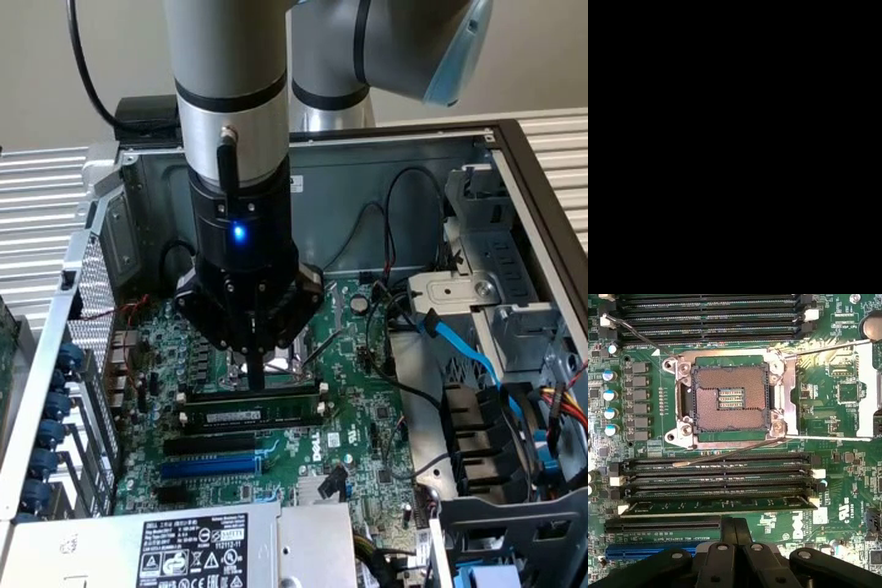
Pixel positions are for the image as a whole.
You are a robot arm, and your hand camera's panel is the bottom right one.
How wide should I open the fingers to get around the CPU socket at (730, 400)?
A) 58 mm B) 26 mm
A
